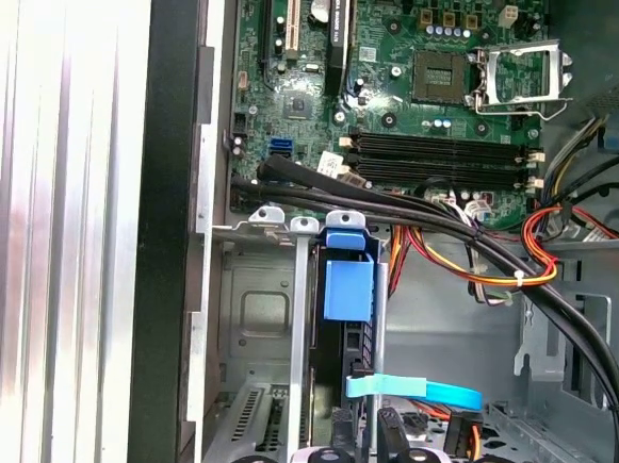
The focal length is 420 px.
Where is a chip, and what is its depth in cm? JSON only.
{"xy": [439, 71], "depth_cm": 33.4}
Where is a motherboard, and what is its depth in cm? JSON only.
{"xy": [354, 89], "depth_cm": 32.7}
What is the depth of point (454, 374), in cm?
35.4
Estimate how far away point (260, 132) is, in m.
0.323
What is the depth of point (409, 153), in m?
0.327
